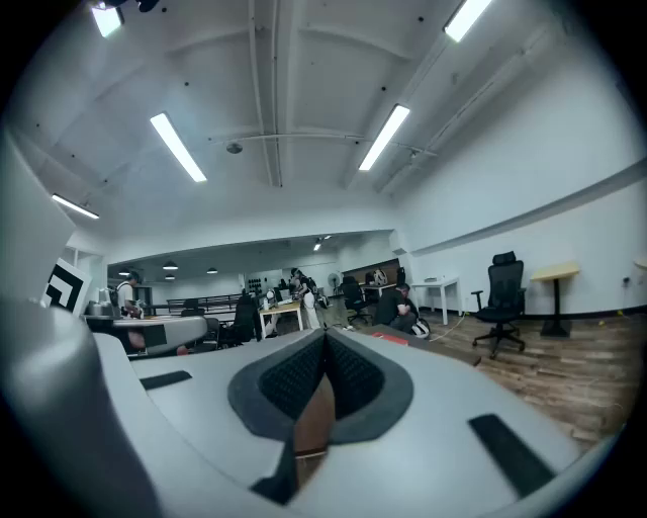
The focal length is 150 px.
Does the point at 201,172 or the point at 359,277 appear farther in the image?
the point at 359,277

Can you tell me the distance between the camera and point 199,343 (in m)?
1.659

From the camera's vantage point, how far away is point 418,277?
10.260 ft

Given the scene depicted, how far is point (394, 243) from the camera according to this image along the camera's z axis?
3437 mm

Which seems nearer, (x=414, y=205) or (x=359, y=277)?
(x=414, y=205)

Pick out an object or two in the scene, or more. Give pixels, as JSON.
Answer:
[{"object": "red book", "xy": [390, 338]}]

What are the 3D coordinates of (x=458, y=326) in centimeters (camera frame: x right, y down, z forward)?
(203.8, 110.5, 180.7)

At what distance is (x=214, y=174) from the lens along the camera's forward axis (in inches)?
95.01

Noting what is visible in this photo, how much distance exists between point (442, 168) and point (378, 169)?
4.091 feet

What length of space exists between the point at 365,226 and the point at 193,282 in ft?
18.438

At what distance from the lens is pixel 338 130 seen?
1.927m

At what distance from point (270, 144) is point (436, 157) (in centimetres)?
281.3

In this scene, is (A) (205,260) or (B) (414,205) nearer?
(B) (414,205)

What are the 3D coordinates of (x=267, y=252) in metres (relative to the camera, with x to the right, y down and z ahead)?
(-1.986, -0.098, 4.830)

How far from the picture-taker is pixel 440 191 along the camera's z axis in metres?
2.210

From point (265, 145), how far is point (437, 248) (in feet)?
11.458

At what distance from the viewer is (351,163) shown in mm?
2722

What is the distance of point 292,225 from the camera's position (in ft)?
9.498
